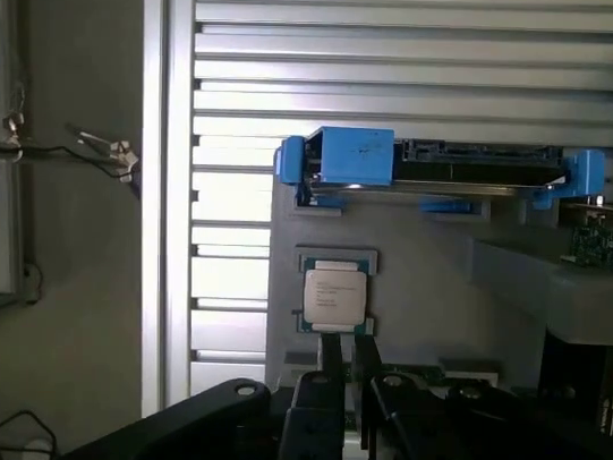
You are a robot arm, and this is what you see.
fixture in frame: yes
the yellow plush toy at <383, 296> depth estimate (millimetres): no yellow plush toy in this image
